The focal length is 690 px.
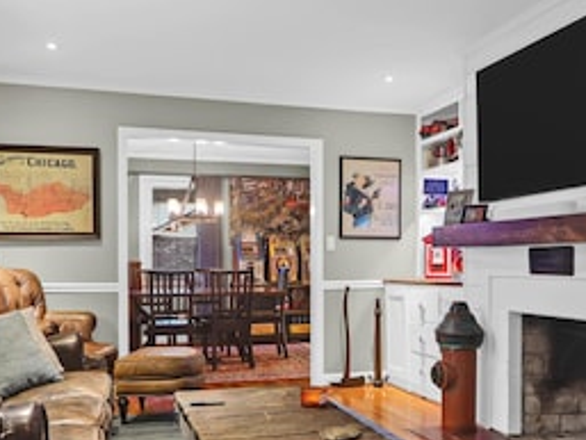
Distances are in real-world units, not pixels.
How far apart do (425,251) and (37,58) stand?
3.52 metres

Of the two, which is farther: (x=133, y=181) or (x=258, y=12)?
(x=133, y=181)

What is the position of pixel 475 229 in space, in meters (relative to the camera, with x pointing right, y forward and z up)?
(1.14, 4.20, -0.06)

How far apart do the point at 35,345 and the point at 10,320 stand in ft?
0.60

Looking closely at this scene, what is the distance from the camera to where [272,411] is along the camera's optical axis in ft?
10.3

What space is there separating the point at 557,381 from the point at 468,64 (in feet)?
7.17

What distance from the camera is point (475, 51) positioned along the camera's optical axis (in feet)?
15.1

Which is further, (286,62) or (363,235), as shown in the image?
(363,235)

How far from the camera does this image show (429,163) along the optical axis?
6.30m

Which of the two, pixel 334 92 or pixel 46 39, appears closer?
pixel 46 39

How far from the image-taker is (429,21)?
4.22 m

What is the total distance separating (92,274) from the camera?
18.5 ft

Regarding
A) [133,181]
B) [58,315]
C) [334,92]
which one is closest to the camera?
[58,315]

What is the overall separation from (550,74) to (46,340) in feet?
10.4

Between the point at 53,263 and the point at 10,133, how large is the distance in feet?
3.43

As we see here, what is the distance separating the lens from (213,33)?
4.43m

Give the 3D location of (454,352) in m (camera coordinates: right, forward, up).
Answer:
(1.04, 4.26, -0.85)

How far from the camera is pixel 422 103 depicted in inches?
244

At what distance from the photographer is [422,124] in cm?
635

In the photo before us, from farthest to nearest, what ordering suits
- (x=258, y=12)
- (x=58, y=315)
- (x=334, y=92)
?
(x=334, y=92) > (x=58, y=315) > (x=258, y=12)

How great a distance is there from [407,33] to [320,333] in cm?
276

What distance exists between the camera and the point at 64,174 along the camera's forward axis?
5.61m

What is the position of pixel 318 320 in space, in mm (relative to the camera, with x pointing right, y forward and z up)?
(236, 6050, -903)
